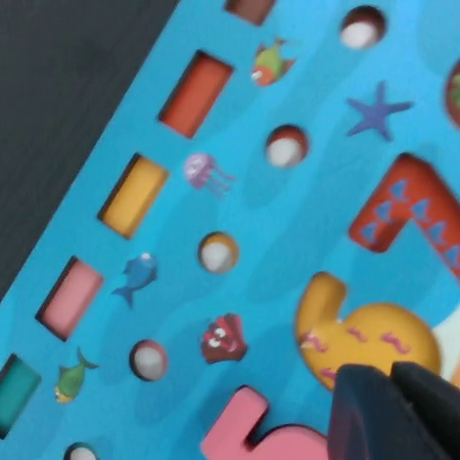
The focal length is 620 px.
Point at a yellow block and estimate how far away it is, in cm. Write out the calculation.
Position in the image: (134, 194)
Endpoints: (113, 229), (153, 162)
Size in pixels = sqrt((153 - 113)^2 + (229 - 162)^2) = 78 px
True size ≈ 2.3 cm
Distance from the camera = focal length * true size / size in pixels = 620 * 2.3 / 78 = 18.3 cm
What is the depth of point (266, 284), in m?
0.165
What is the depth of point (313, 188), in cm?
16.3
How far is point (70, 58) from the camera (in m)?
0.210
